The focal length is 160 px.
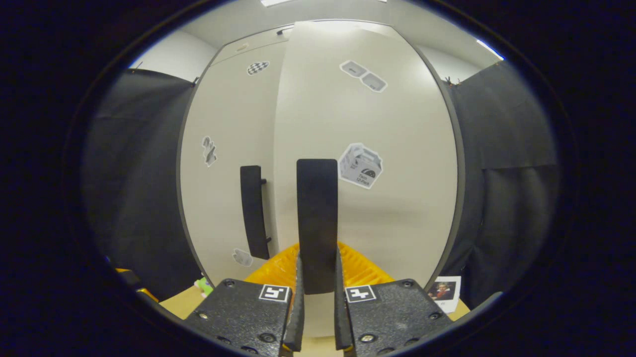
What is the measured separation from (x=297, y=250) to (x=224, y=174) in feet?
0.438

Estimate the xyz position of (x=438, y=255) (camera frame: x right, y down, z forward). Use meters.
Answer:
(0.168, 0.116, 0.153)

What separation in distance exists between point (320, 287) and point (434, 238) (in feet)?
0.512

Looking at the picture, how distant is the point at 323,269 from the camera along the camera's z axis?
0.395 ft

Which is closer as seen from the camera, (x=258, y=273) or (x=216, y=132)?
(x=258, y=273)

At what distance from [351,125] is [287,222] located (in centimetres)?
12.9

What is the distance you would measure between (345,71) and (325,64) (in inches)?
1.06

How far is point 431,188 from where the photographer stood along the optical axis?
15.2 cm

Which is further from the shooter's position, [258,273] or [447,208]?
[447,208]

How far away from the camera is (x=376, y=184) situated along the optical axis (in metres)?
0.154

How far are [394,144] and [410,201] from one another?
7.3 cm

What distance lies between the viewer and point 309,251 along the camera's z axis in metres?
0.120

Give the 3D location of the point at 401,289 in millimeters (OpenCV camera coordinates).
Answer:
(42, 62, 54)

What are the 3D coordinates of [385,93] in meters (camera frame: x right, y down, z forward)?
(0.078, -0.118, 0.147)

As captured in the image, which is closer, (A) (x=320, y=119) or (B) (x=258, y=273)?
(B) (x=258, y=273)

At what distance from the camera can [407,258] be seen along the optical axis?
15.8cm

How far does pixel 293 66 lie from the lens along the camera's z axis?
0.475 ft

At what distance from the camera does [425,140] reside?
0.488ft

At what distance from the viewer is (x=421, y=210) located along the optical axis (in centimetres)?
15.4

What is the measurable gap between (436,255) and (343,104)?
9.92 inches

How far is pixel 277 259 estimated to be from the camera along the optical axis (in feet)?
0.354
